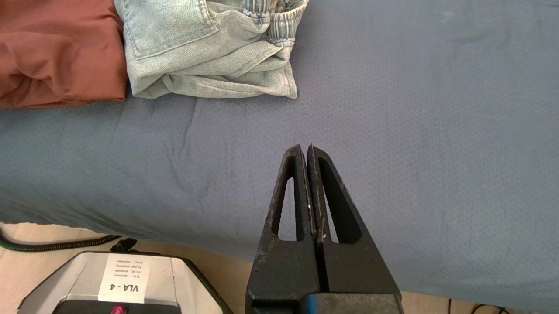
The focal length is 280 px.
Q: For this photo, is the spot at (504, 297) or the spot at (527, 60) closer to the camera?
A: spot at (504, 297)
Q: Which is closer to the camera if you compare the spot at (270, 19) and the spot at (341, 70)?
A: spot at (270, 19)
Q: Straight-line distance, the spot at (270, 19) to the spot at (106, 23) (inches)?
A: 11.3
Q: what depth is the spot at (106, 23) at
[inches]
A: 18.8
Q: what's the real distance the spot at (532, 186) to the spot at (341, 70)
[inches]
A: 15.5
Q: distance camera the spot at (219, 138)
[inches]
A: 19.3
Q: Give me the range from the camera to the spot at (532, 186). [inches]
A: 18.9
